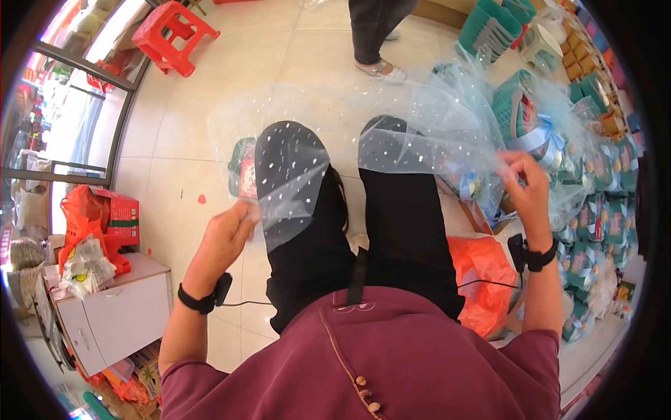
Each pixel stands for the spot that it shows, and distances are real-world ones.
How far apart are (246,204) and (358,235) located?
0.58 metres

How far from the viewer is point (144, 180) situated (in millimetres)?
966

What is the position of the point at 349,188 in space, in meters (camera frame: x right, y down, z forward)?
(0.102, -0.074, 0.797)

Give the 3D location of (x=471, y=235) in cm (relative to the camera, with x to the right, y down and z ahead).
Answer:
(63.1, 11.4, 75.0)

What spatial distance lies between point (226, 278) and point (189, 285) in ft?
0.28

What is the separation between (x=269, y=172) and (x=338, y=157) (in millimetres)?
455

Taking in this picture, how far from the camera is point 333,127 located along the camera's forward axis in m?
0.79

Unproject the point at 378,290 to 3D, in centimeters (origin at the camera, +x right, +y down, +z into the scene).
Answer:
(9.4, 13.8, 33.8)

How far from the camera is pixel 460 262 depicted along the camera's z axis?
1.916ft

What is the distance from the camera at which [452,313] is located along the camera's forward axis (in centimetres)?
31.5

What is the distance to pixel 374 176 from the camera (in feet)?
1.47

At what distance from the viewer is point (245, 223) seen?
308 millimetres

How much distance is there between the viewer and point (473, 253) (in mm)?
531

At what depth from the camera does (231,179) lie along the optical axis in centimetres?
73.9

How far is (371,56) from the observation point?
64.1cm

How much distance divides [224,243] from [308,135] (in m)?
0.23

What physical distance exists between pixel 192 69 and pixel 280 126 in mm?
1103
